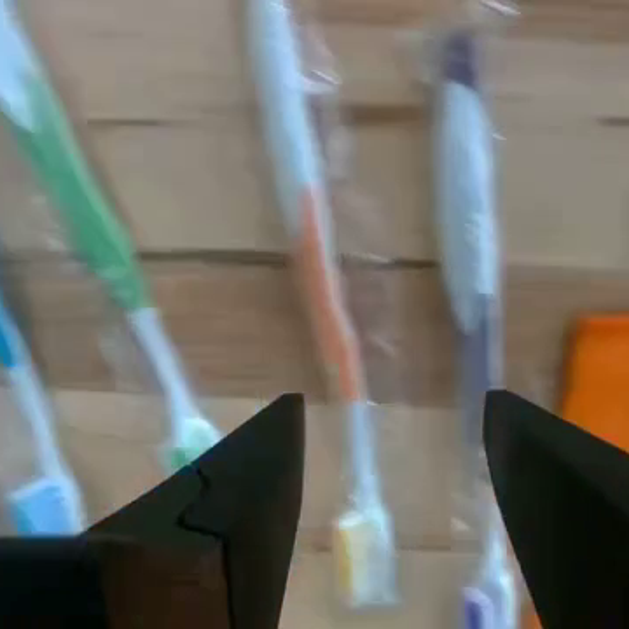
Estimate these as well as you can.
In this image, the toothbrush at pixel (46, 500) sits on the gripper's left.
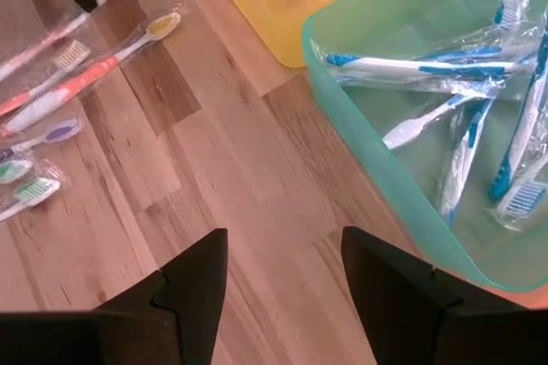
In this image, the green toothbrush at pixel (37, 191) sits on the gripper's left.
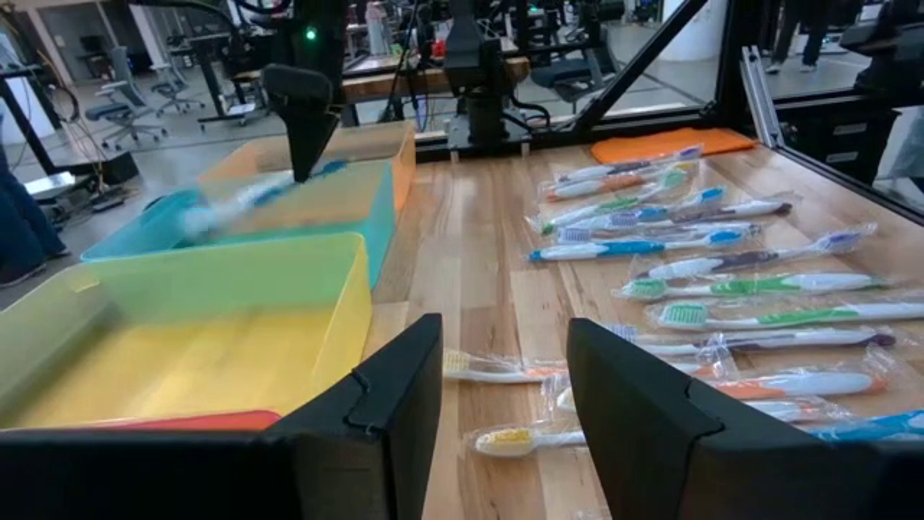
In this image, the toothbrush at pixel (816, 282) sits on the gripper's right.
